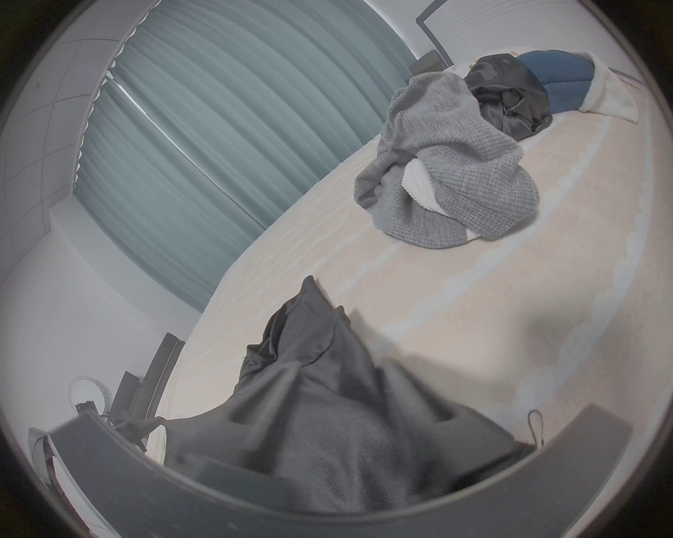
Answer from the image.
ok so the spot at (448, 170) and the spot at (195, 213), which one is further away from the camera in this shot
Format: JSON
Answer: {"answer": "spot at (195, 213)"}
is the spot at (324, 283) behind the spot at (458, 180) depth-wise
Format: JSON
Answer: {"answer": true}
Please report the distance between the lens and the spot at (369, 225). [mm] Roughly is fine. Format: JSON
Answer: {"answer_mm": 235}
